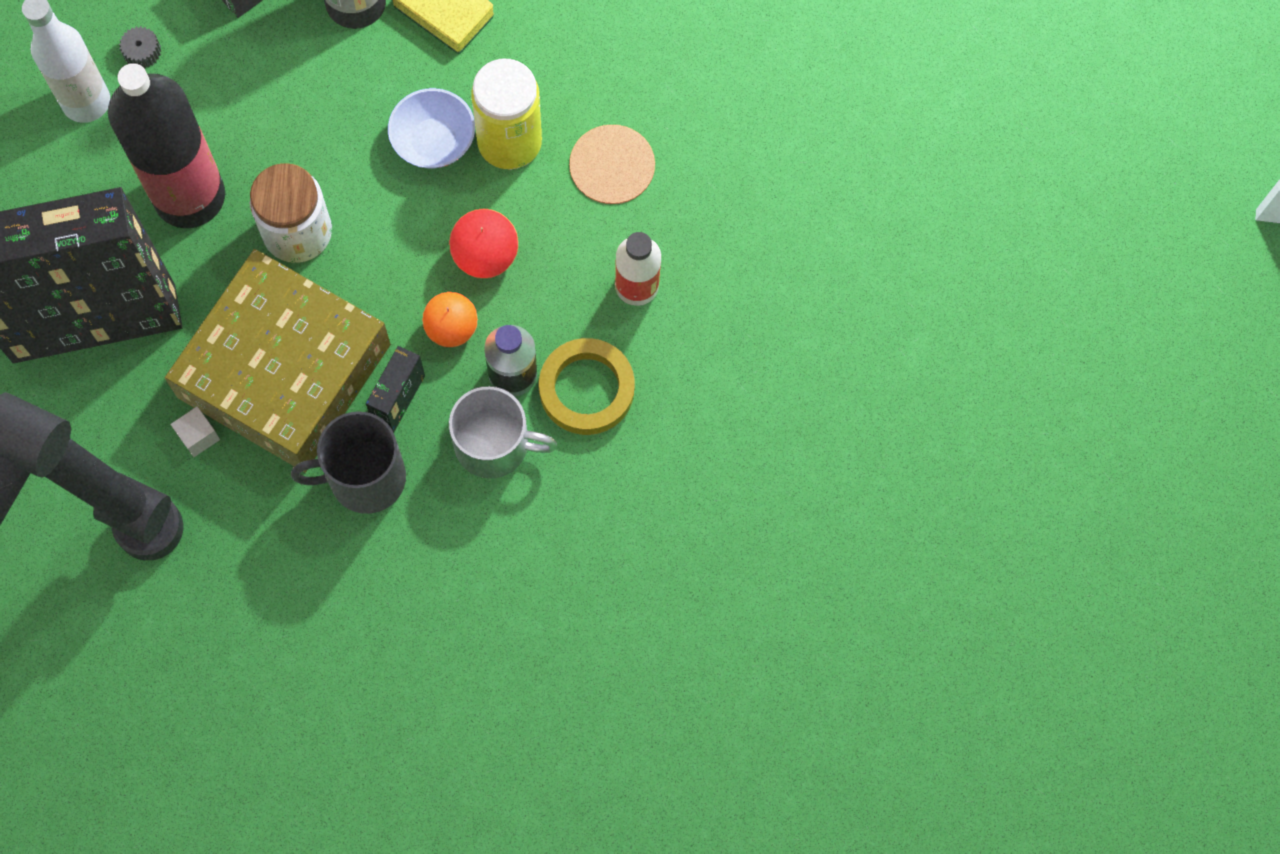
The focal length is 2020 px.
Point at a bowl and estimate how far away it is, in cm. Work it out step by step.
Pixel: (431, 128)
Edge pixels: (388, 128), (474, 128)
Apparent size = 474 - 388 = 86 px
Physical size: about 10.4 cm
Distance from the camera = focal length * physical size / apparent size = 2020 * 10.4 / 86 = 244.3 cm
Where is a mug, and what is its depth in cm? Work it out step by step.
Pixel: (493, 433)
Edge pixels: (459, 399), (519, 464)
Apparent size = sqrt((519 - 459)^2 + (464 - 399)^2) = 88 px
Physical size: about 10.2 cm
Distance from the camera = focal length * physical size / apparent size = 2020 * 10.2 / 88 = 234.1 cm
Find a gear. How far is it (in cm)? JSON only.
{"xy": [140, 47], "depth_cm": 247.5}
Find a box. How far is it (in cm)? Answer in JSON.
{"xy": [80, 277], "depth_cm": 218.9}
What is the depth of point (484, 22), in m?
2.505
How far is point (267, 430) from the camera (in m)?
2.277
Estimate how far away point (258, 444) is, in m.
2.345
